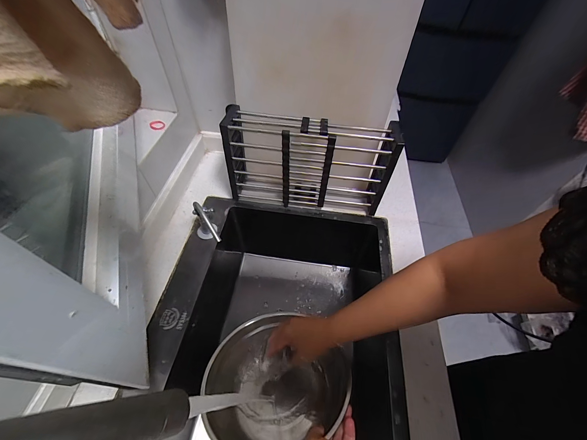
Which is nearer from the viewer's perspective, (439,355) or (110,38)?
(439,355)

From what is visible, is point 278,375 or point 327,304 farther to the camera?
point 327,304

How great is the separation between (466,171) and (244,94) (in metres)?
1.294

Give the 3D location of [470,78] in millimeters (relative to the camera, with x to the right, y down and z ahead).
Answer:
(897, -713, 1315)

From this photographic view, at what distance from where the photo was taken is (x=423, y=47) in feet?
3.434

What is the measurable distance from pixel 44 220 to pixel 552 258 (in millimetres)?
792

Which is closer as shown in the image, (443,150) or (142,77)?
(142,77)

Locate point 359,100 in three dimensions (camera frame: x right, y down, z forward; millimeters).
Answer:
(140, -255, 556)

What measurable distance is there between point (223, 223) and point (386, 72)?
47.3 centimetres

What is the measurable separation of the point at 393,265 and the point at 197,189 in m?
0.513

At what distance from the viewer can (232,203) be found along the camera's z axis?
0.655m

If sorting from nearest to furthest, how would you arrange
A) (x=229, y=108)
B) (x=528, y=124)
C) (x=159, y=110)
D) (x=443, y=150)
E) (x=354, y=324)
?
(x=354, y=324) < (x=229, y=108) < (x=159, y=110) < (x=528, y=124) < (x=443, y=150)

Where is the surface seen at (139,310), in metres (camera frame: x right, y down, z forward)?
(-0.183, 0.108, 0.308)

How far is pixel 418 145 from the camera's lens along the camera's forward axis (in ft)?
5.413

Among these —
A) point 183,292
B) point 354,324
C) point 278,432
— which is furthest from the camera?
point 183,292

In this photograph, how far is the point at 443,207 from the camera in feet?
5.127

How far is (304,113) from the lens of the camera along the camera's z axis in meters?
0.594

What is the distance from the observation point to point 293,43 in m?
0.452

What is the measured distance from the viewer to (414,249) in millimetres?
585

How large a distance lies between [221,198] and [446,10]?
102.5cm

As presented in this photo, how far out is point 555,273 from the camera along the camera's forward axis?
22.4 centimetres

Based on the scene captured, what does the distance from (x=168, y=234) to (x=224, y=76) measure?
0.386 meters

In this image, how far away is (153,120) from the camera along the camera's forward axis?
60.1 centimetres
